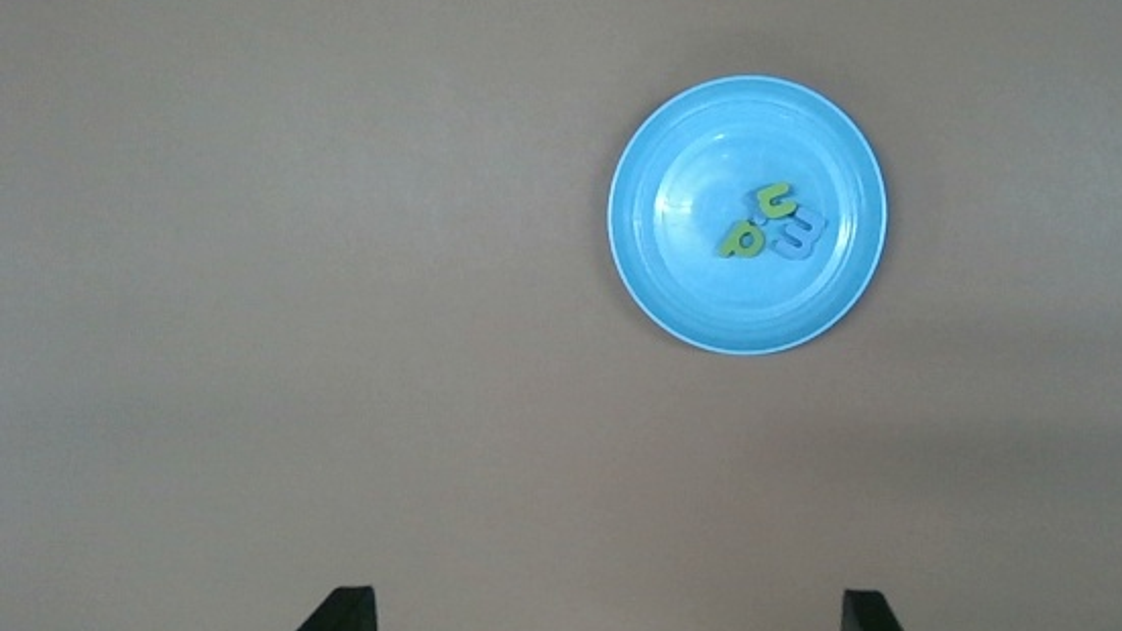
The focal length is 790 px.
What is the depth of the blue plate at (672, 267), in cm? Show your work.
Physical size ~ 20.1 cm
Opposite edges: (747, 76), (747, 355)
Size in the image = 355 - 76 = 279 px
Depth = focal length * physical size / size in the image = 790 * 20.1 / 279 = 56.9 cm
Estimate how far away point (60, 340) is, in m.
0.64
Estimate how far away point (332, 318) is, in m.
0.62
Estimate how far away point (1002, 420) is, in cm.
59.7
